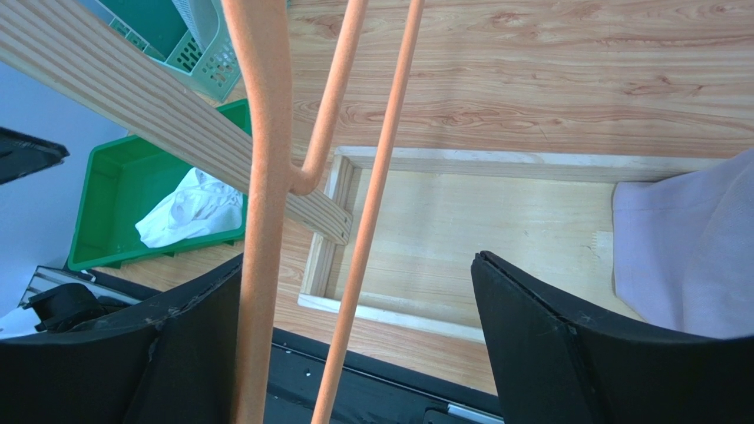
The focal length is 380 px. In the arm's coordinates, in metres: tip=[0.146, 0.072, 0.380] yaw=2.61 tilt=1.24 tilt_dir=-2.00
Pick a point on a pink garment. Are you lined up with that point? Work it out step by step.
Pink garment: at (684, 215)
Going straight down, the gripper lands at: (460, 316)
Offset right in the picture ≈ 0.256 m
Offset up in the picture ≈ 0.099 m
Picture right, in the arm's axes = (cos(yaw), sin(yaw)) = (cos(2.61), sin(2.61)) = (-0.862, 0.507)
Picture up, in the arm's axes = (-sin(yaw), cos(yaw)) = (-0.507, -0.862)
Move = offset right × picture right + offset up × picture up = 0.256 × (-0.862, 0.507) + 0.099 × (-0.507, -0.862) = (-0.271, 0.044) m
New position = tip + move = (0.146, 0.072) + (-0.271, 0.044) = (-0.125, 0.116) m
Length of the move = √((-0.271)² + 0.044²) = 0.275 m
Lined up (within 0.02 m)? 0.275 ≥ 0.02, so no
